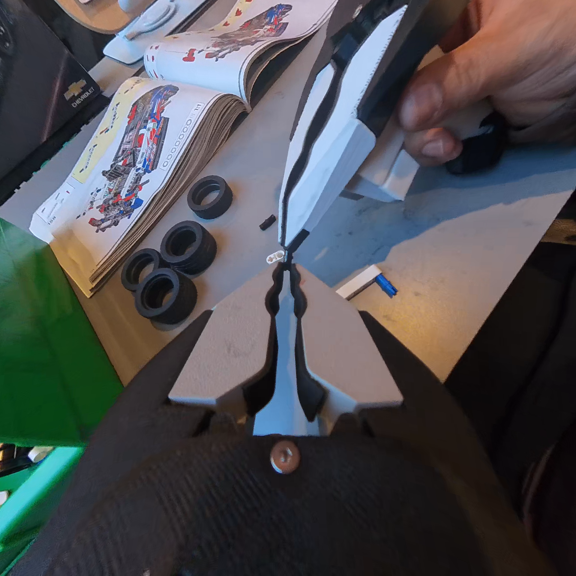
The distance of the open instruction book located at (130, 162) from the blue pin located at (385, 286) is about 31 cm.
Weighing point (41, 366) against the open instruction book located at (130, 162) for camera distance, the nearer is point (41, 366).
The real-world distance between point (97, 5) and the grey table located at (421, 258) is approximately 53 cm.
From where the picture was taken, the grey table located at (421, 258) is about 17 cm away.
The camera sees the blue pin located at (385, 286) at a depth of 16 cm.
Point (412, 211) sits 18 cm from the camera.
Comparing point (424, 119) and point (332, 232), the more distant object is point (332, 232).
